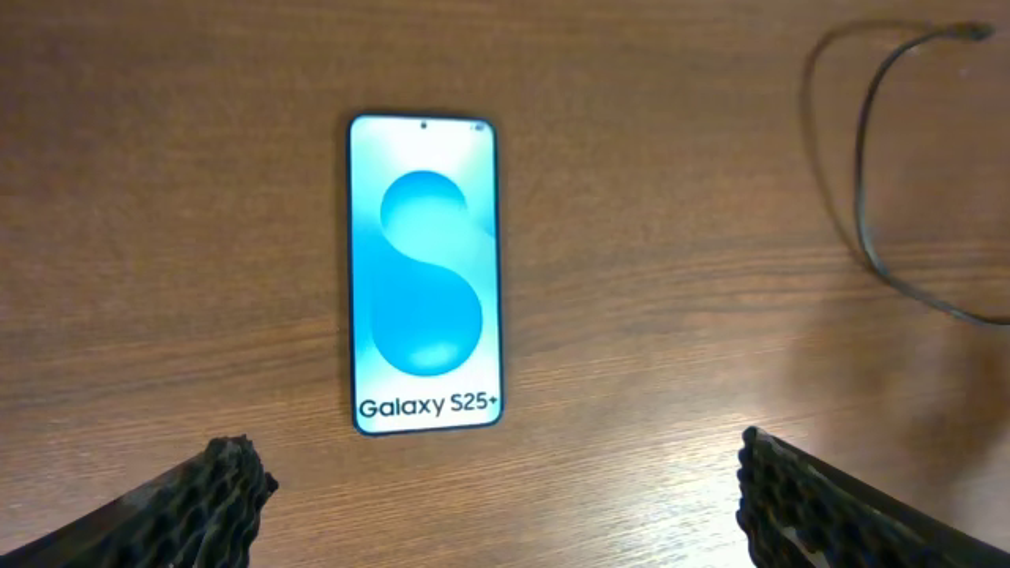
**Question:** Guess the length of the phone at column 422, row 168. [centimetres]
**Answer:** 15.7 cm

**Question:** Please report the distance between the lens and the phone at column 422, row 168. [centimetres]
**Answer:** 25.9 cm

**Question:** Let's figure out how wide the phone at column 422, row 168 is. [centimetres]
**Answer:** 7.5 cm

